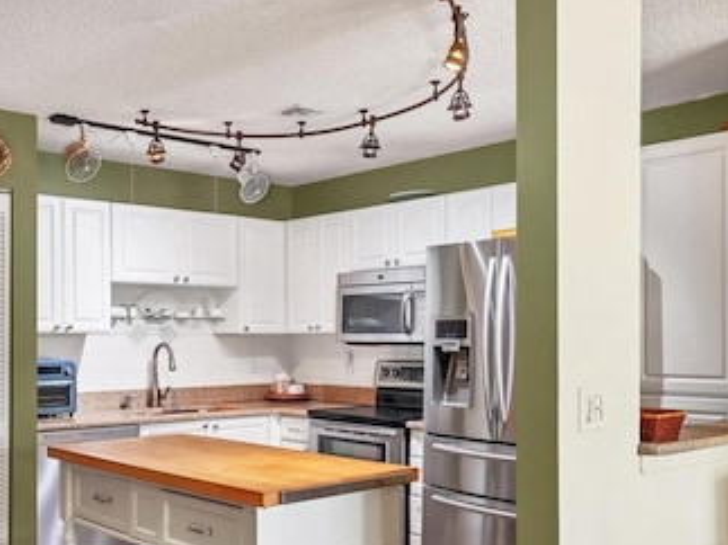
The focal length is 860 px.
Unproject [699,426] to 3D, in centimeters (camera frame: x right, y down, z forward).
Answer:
(111, 52, 294)

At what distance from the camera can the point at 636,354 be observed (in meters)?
2.41

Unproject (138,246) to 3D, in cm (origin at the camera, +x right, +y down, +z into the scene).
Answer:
(-138, -16, 516)

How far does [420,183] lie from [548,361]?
3.42 meters

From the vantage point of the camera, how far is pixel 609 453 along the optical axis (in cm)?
227

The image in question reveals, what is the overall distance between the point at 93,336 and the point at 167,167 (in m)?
1.22

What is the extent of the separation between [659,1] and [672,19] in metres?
0.19

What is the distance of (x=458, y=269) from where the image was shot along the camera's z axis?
417 centimetres

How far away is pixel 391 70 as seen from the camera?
12.1ft

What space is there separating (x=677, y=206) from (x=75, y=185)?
344 centimetres

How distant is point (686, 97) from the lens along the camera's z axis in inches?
165

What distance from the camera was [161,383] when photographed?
221 inches

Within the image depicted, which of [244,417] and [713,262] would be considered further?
[244,417]

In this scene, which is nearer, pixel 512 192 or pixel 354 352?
pixel 512 192

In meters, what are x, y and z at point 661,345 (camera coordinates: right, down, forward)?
(1.17, 0.30, 3.50)

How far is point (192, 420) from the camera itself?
4830mm

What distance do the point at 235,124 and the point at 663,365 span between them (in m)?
2.42

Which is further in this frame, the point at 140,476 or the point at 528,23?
the point at 140,476

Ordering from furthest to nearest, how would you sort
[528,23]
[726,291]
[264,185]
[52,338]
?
[52,338] > [264,185] > [726,291] > [528,23]

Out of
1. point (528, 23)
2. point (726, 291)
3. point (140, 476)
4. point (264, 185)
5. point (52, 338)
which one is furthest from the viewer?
point (52, 338)

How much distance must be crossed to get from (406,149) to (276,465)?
2.86 meters

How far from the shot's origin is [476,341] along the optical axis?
4.02 meters

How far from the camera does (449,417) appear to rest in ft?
13.4
